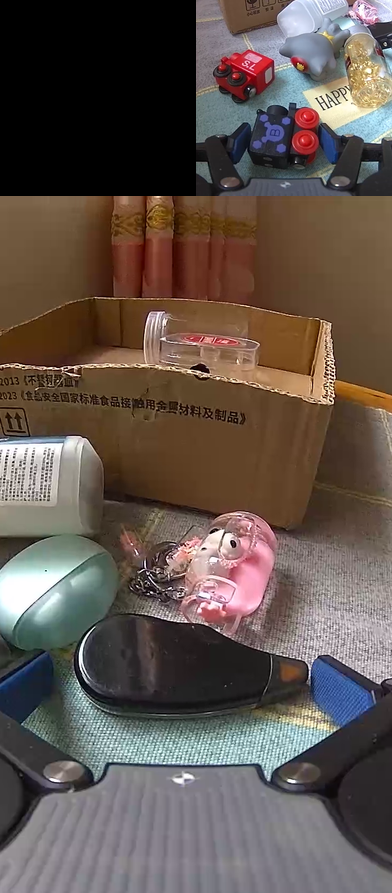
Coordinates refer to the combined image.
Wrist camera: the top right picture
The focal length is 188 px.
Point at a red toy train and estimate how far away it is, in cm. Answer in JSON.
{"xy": [244, 74], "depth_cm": 17.6}
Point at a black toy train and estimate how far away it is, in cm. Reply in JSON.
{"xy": [280, 140], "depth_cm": 12.1}
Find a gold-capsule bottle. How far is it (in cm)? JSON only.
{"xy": [370, 74], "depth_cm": 16.5}
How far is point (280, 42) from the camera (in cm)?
24.9
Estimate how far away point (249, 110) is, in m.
0.18
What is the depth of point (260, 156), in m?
0.12
